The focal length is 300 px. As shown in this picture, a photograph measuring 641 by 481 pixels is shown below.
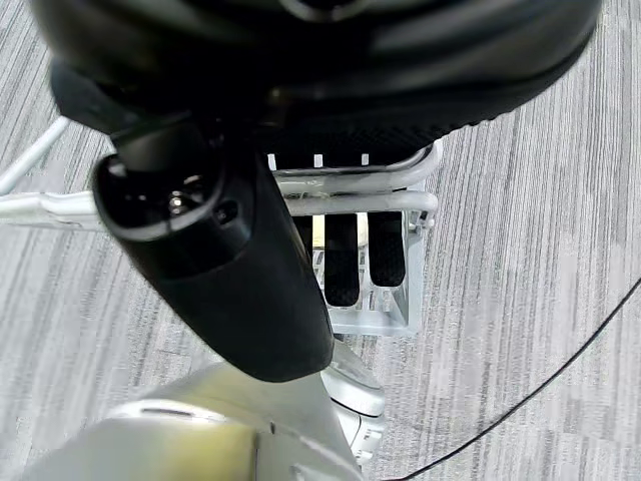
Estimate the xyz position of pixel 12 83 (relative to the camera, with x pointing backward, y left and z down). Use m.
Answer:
(-0.671, 0.710, -0.385)

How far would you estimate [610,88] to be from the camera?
0.69m

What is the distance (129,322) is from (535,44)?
0.70 metres

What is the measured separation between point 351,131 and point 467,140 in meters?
0.70

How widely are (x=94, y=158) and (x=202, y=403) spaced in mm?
712

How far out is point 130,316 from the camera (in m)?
0.59

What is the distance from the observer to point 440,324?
59.2cm

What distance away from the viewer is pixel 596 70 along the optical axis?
2.269 ft

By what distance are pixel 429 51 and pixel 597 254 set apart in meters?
0.80

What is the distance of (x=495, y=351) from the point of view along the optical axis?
23.03 inches

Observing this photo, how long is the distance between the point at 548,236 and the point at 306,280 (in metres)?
0.73

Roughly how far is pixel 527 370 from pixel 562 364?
72mm

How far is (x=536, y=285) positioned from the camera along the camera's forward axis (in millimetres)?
607

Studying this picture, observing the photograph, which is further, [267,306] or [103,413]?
[103,413]

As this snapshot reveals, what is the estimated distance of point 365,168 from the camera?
10.3cm

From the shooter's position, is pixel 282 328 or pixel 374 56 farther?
pixel 282 328

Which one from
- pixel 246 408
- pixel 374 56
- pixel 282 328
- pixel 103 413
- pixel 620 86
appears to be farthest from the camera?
pixel 620 86

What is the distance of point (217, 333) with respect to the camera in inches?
2.53

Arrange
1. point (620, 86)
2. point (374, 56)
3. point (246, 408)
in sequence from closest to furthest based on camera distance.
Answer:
point (374, 56), point (246, 408), point (620, 86)

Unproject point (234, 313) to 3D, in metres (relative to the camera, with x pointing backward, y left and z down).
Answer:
(-0.061, 0.017, 0.013)

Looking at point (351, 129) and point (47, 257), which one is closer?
point (351, 129)

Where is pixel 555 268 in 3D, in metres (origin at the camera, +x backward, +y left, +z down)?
(-0.613, -0.482, 0.036)

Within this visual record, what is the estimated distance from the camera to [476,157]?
649 mm
